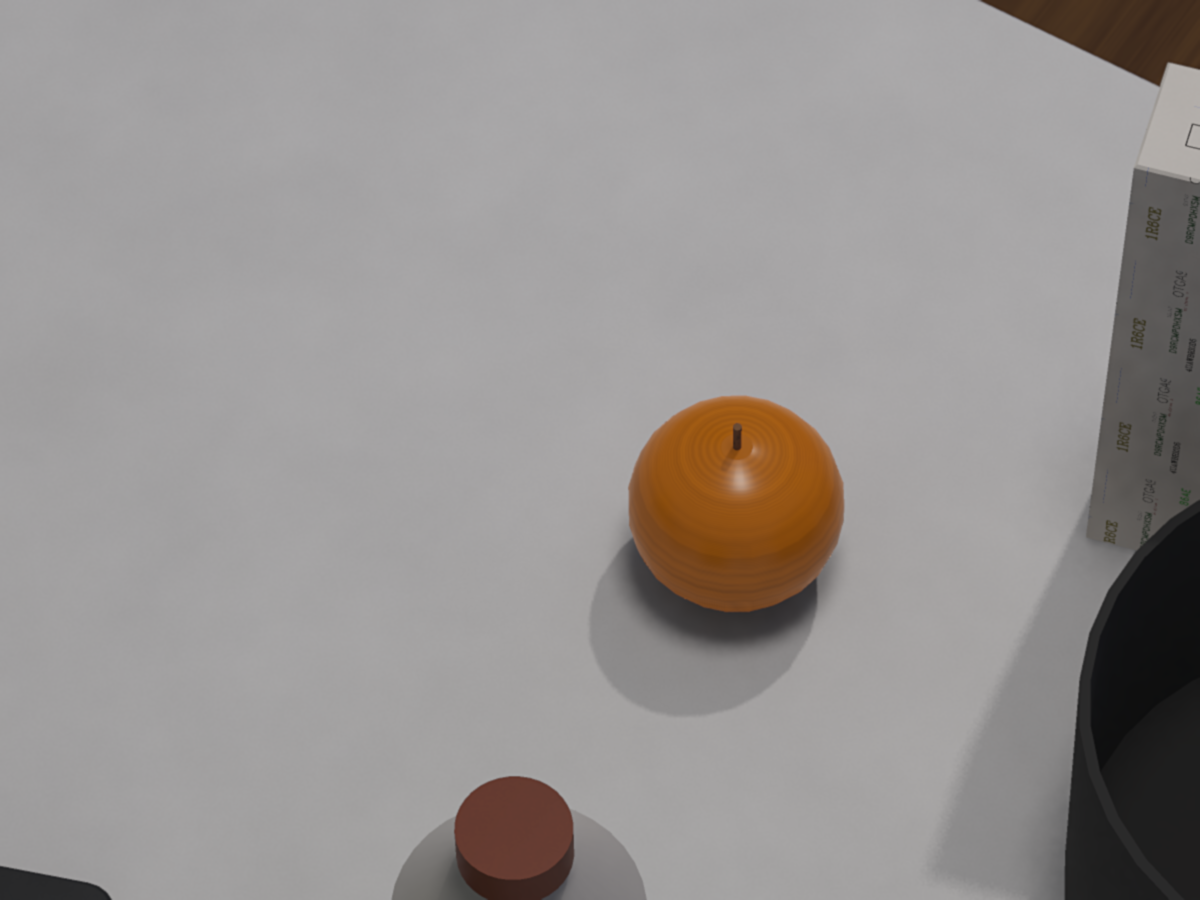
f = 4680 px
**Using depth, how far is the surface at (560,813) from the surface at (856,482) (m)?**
0.26 m.

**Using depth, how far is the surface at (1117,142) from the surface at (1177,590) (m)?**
0.22 m.

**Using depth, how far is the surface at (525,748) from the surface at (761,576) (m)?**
0.09 m.

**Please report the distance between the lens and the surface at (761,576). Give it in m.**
1.34 m.

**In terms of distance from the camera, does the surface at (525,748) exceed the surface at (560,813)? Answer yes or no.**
Yes.

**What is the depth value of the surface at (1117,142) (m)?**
1.48 m.

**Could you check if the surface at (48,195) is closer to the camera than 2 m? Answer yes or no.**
Yes.

